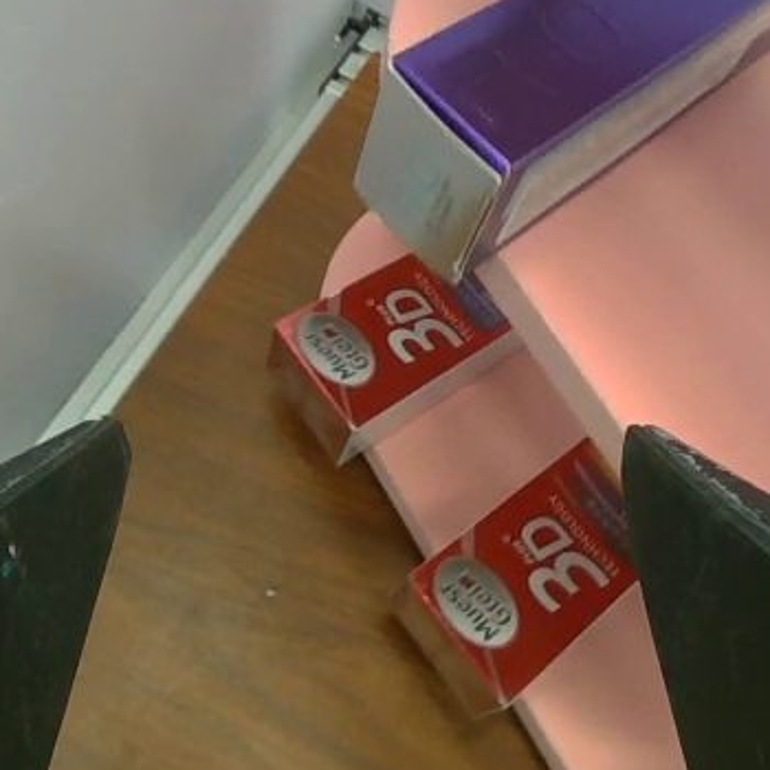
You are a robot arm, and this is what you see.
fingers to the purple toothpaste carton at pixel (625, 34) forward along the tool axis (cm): 11.8
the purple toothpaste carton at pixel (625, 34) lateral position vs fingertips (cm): right by 6.2
